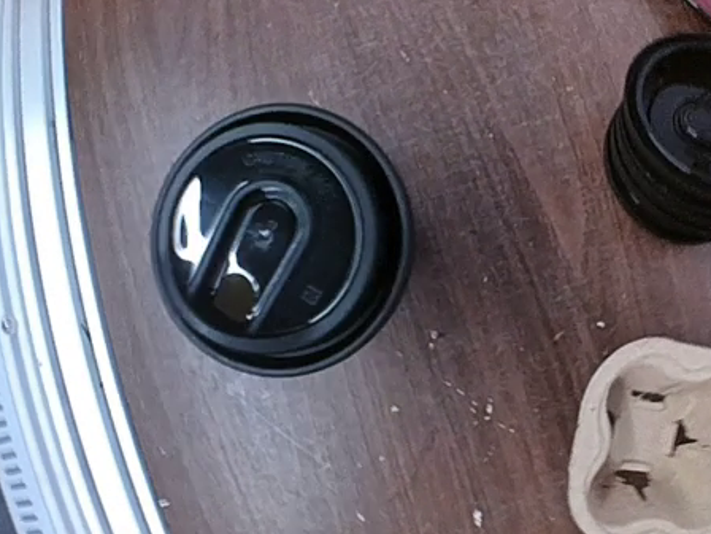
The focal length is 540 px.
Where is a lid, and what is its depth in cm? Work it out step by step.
Pixel: (281, 221)
Endpoints: (281, 105), (281, 374)
Apparent size = 374 - 105 = 269 px
True size ~ 8.4 cm
Distance = focal length * true size / apparent size = 540 * 8.4 / 269 = 16.9 cm
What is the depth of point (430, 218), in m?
0.280
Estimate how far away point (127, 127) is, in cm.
29.1
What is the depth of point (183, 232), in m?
0.155
